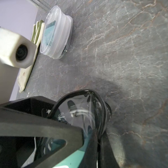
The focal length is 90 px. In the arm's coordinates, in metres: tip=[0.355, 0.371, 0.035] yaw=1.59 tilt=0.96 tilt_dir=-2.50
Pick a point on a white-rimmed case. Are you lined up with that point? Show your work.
White-rimmed case: at (57, 31)
Going straight down, the gripper lands at: (110, 131)
Error right in the image ~ -0.095 m
Error up in the image ~ 0.160 m
Image right, in the arm's axes = (cos(yaw), sin(yaw)) = (cos(1.59), sin(1.59)) = (-0.019, 1.000)
Image up, in the arm's axes = (-sin(yaw), cos(yaw)) = (-1.000, -0.019)
Move = error right * image right + error up * image up = -0.095 * (-0.019, 1.000) + 0.160 * (-1.000, -0.019) = (-0.158, -0.098) m
New position = tip + move = (0.355, 0.371) + (-0.158, -0.098) = (0.197, 0.273) m
Length of the move = sqrt((-0.158)**2 + (-0.098)**2) = 0.186 m
Lined up (within 0.02 m)? 0.186 >= 0.02, so no
